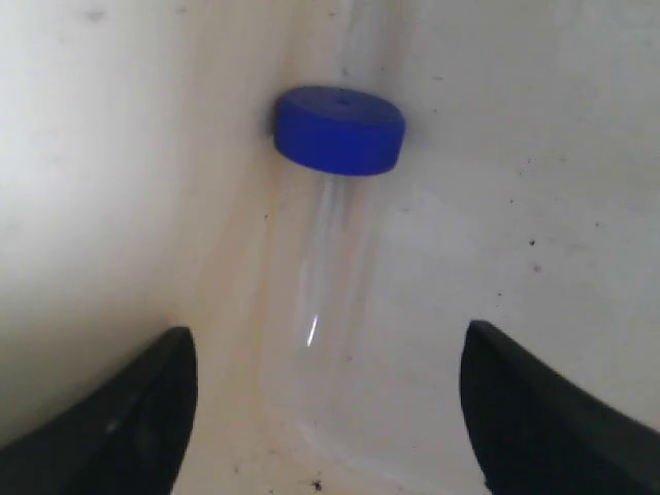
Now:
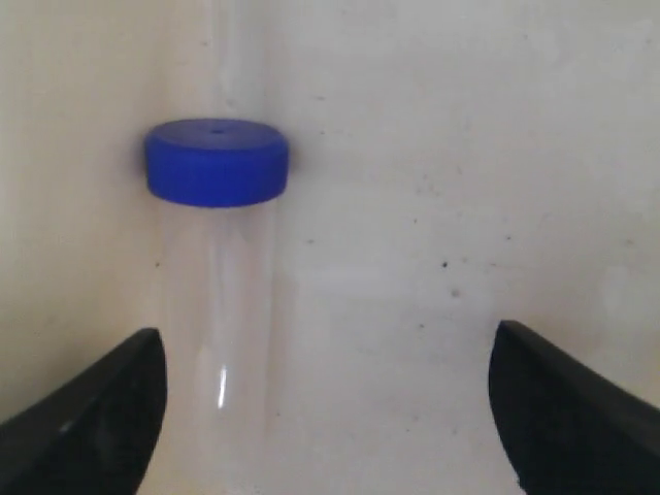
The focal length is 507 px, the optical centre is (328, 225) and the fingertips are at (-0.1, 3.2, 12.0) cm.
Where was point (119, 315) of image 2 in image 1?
[229, 257]
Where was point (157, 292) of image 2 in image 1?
[262, 241]
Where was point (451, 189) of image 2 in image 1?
[551, 175]
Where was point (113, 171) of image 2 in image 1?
[247, 129]
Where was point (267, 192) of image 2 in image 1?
[382, 165]
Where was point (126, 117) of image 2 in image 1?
[263, 79]
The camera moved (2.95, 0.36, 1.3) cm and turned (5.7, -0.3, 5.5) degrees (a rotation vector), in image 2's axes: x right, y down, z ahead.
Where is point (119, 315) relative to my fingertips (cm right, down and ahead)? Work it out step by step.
Same point in image 1: (229, 257)
Lens distortion: small
Without the rotation = (229, 257) rotated by (-5.7, 0.3, -5.5) degrees = (237, 317)
Parallax in x = 237 - 119 = 118 px
Pixels from centre = 237 - 328 = -91 px
Depth = (focal length * move right - pixels from centre * move ahead) / parallax = (507 * 2.95 - (-91) * 1.3) / 118 = (1495.65 - (-118.3)) / 118 = 1613.95 / 118 = 13.7 cm
Right of the camera = (x - centre x) * depth / focal length = (119 - 328) * 13.7 / 507 = -5.6 cm
Down from the camera = (y - centre y) * depth / focal length = (315 - 225) * 13.7 / 507 = 2.4 cm
From the fingertips = (right, down, depth) - fingertips = (-5.6, 2.4, 13.7) - (-0.1, 3.2, 12.0) = (-5.5, -0.8, 1.7) cm
Between the fingers? no
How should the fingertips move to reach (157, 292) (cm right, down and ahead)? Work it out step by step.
Same point in image 1: (262, 241)
Lens distortion: small
Without the rotation = (262, 241) rotated by (-5.7, 0.3, -5.5) degrees = (268, 298)
Parallax in x = 268 - 157 = 111 px
Pixels from centre = 268 - 328 = -60 px
Depth = (focal length * move right - pixels from centre * move ahead) / parallax = (507 * 2.95 - (-60) * 1.3) / 111 = (1495.65 - (-78)) / 111 = 1573.65 / 111 = 14.2 cm
Right of the camera = (x - centre x) * depth / focal length = (157 - 328) * 14.2 / 507 = -4.8 cm
Down from the camera = (y - centre y) * depth / focal length = (292 - 225) * 14.2 / 507 = 1.9 cm
From the fingertips = (right, down, depth) - fingertips = (-4.8, 1.9, 14.2) - (-0.1, 3.2, 12.0) = (-4.7, -1.3, 2.2) cm
Between the fingers? no
